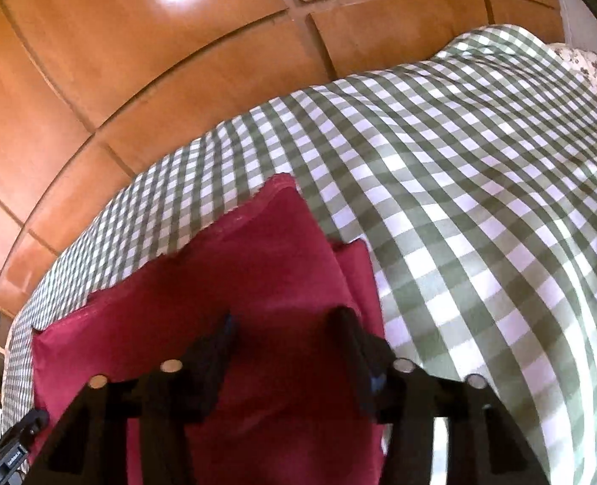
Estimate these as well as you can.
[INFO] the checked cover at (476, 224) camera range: 0.13 meters
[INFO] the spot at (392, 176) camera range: 0.18 meters
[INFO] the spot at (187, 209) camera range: 0.27 meters
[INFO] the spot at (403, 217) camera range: 0.15 meters
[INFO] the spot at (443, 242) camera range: 0.14 meters
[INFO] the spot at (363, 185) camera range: 0.18 meters
